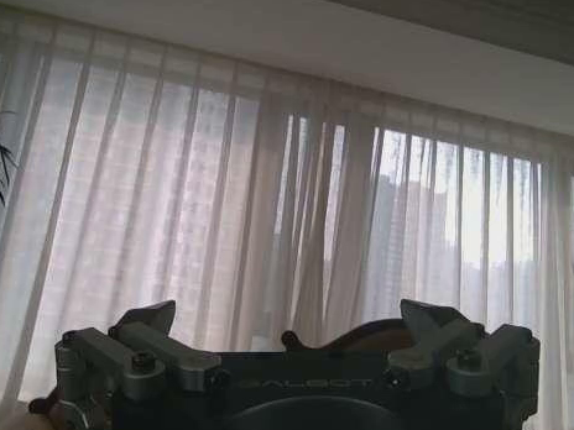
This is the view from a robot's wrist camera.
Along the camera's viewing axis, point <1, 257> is 220.2 cm out.
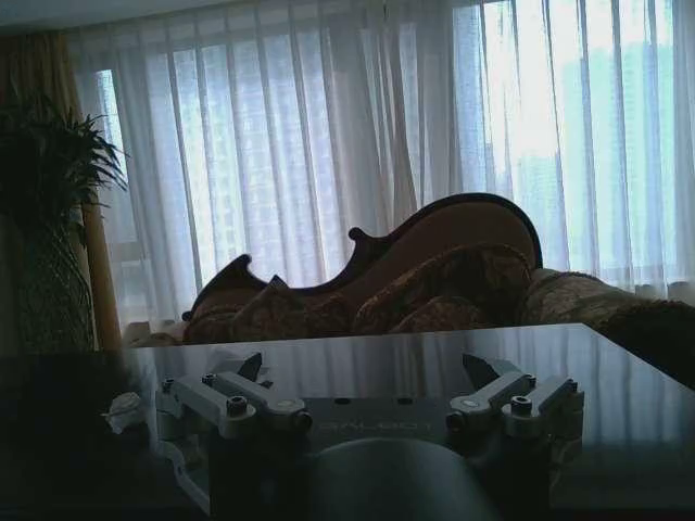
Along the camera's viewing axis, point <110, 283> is 270.9 cm out.
